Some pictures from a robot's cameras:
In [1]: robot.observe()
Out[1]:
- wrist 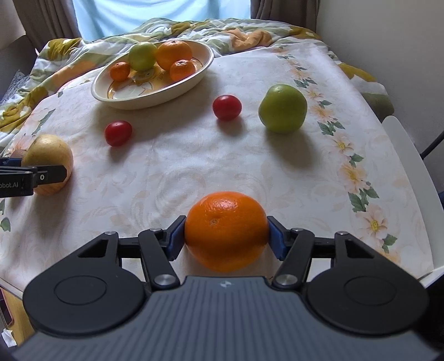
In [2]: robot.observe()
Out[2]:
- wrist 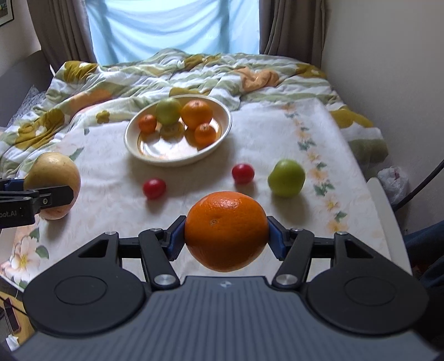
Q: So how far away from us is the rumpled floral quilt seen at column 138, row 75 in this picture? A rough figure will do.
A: around 34in
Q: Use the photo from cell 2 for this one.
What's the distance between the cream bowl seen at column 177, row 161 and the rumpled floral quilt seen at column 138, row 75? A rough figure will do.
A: around 33in
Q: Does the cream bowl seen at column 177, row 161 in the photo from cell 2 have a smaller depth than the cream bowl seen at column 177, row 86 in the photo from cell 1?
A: no
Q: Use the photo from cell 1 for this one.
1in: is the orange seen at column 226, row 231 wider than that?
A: yes
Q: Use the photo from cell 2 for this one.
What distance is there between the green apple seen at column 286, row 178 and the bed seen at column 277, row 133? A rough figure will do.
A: around 6in
